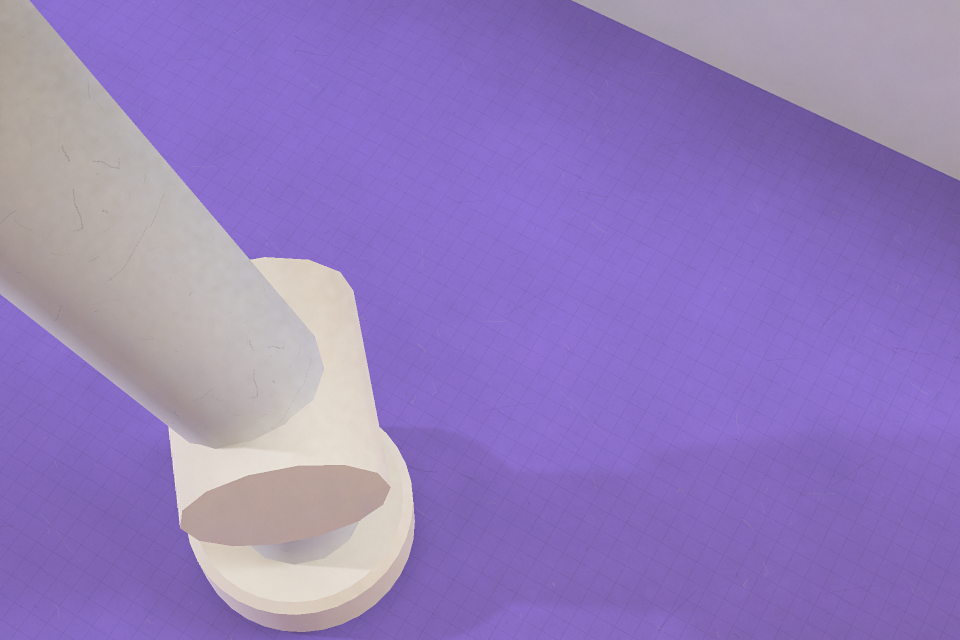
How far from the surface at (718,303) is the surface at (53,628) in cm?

33.4 centimetres

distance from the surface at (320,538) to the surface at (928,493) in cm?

27.4 centimetres

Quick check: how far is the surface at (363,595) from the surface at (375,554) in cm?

1.8 centimetres

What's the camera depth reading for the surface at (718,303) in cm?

67.8 centimetres

